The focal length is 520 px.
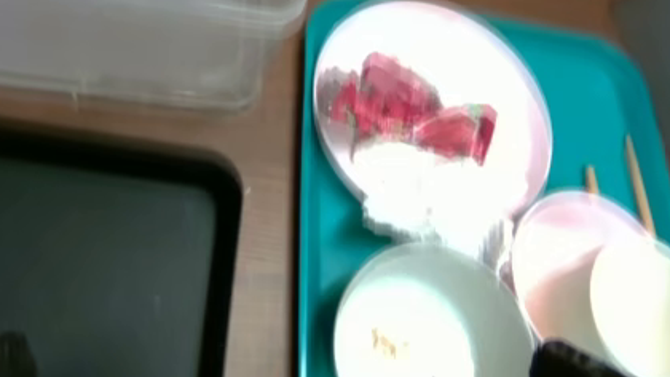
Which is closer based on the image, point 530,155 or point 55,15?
point 55,15

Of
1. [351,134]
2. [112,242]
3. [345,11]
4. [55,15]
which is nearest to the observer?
[55,15]

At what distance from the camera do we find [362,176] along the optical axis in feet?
1.161

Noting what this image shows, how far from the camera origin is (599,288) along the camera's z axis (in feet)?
0.941

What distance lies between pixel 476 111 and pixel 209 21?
0.201m

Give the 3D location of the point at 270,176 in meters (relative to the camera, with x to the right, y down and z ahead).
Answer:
(-0.044, -0.008, 0.348)

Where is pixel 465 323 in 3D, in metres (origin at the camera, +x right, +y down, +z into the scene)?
(0.082, 0.086, 0.341)

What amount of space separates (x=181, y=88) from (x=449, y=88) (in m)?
0.206

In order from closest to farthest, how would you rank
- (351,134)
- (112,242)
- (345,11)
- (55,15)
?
1. (55,15)
2. (112,242)
3. (351,134)
4. (345,11)

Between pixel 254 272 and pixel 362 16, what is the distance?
0.206 metres

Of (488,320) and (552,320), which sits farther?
(488,320)

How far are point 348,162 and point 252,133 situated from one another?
0.226 feet

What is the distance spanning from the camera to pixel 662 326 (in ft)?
0.961

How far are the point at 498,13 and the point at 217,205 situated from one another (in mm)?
312

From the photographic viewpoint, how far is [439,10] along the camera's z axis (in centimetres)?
41.6

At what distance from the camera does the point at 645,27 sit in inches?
19.40

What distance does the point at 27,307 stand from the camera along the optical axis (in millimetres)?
273

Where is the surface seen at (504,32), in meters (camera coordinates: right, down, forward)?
(0.143, -0.132, 0.451)

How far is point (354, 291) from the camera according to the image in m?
0.305

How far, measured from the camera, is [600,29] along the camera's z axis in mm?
508

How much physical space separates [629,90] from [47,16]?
0.461m

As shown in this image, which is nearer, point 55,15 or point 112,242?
point 55,15

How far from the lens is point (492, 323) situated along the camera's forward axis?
13.15 inches
